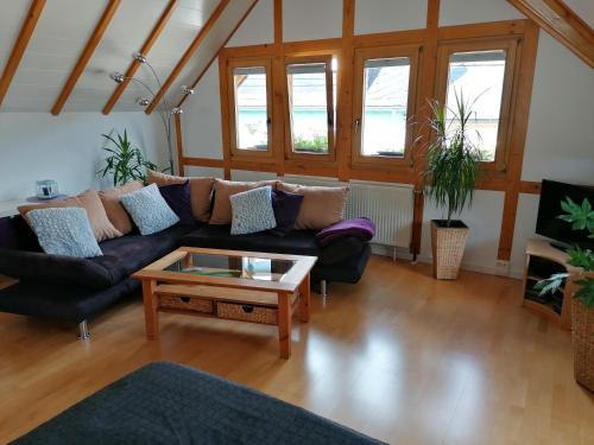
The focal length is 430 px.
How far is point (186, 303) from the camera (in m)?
2.875
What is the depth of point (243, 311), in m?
2.744
